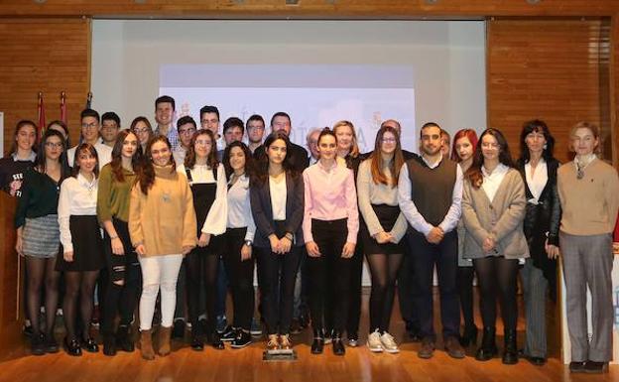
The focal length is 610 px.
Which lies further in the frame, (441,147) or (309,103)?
(309,103)

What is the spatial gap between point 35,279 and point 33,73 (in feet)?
11.4

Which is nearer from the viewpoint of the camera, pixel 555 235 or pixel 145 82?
pixel 555 235

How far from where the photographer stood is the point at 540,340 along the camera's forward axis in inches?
143

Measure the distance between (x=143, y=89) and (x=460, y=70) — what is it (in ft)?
11.7

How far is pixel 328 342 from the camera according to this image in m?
3.99

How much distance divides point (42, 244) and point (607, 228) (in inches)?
135

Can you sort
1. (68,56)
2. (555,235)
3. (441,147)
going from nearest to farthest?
(555,235) → (441,147) → (68,56)

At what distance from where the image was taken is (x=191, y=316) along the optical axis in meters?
3.99

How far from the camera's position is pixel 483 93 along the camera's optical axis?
269 inches

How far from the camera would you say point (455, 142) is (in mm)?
4113

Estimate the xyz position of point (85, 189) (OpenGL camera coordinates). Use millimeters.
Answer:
(-1412, 13, -3828)

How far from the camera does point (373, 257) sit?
149 inches

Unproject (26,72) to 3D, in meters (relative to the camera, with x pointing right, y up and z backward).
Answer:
(-3.05, 1.27, -6.54)

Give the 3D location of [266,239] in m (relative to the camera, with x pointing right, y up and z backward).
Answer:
(-0.27, -0.31, -3.84)

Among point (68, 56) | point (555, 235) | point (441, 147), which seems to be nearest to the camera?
point (555, 235)

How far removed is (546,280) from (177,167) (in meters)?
2.52

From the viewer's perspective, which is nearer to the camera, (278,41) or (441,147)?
(441,147)

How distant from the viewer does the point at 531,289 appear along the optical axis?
3.73m

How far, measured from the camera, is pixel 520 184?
3.65 meters

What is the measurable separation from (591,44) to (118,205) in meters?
5.54

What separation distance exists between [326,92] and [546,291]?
144 inches

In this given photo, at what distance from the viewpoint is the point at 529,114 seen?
673 cm
